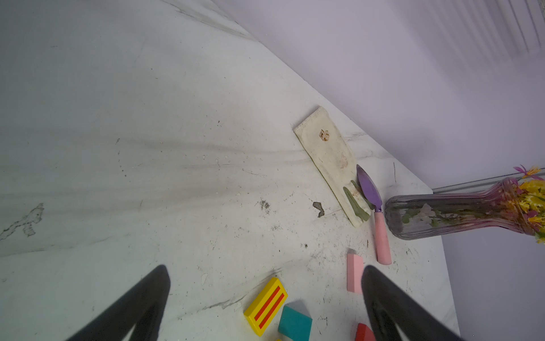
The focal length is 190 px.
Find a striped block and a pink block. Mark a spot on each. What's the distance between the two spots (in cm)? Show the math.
Striped block: pixel (264, 308), depth ~ 24.2 cm
Pink block: pixel (354, 261), depth ~ 35.7 cm
Difference across the image ~ 16.7 cm
Depth difference = 35.7 - 24.2 = 11.5 cm
Total distance = sqrt(difference across the image**2 + depth difference**2) = sqrt(16.7**2 + 11.5**2) = 20.3 cm
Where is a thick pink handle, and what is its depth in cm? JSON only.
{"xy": [381, 236], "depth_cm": 41.3}
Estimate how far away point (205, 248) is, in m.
0.24
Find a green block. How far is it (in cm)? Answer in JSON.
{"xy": [296, 323], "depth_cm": 25.9}
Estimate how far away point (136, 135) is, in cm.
23.2
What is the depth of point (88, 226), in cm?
18.7
